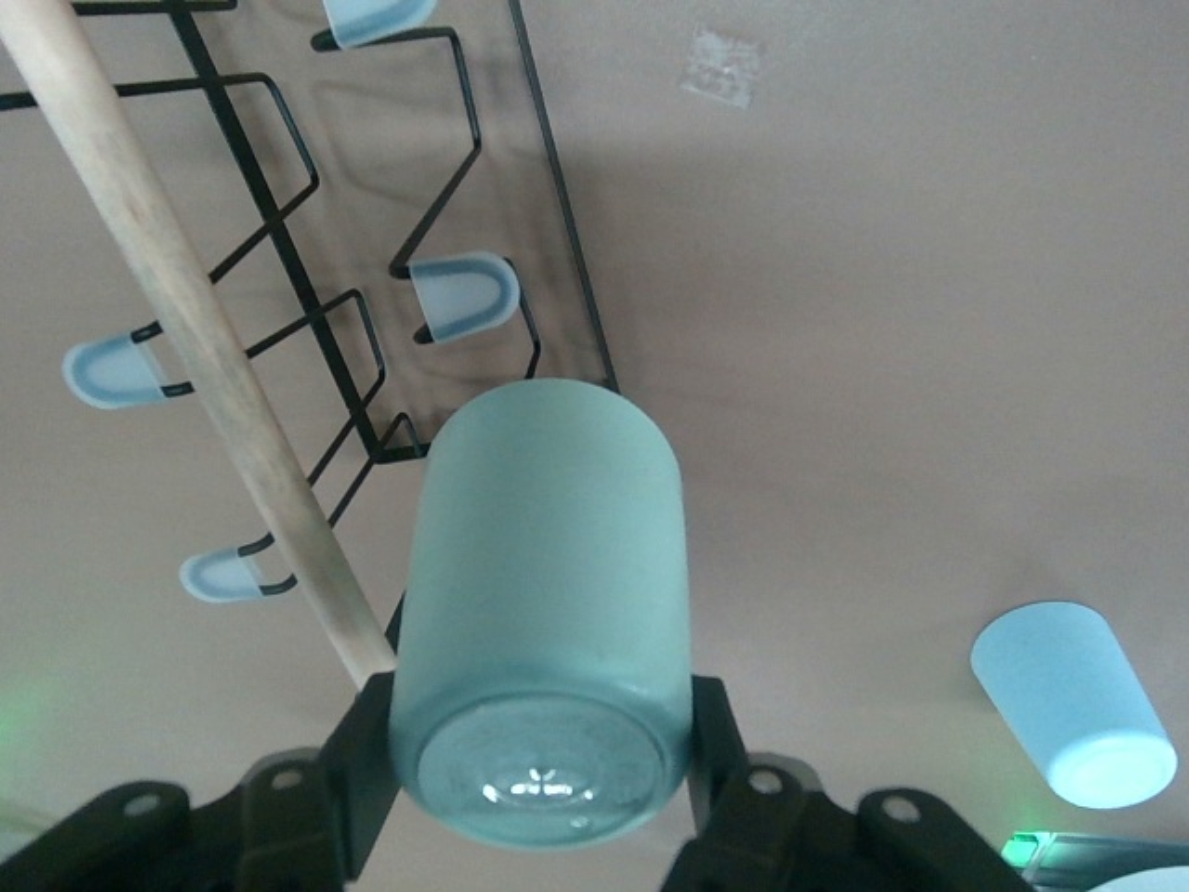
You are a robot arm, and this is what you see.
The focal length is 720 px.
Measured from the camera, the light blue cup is 35.0 centimeters away.
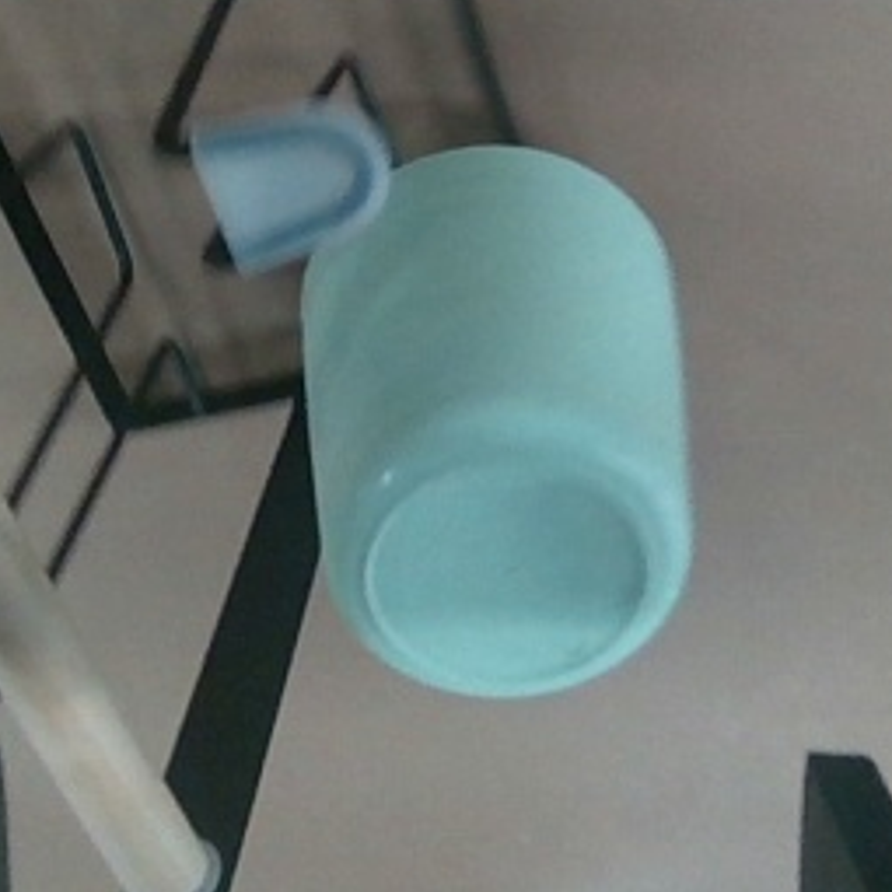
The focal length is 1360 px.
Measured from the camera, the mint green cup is 20.8 centimeters away.
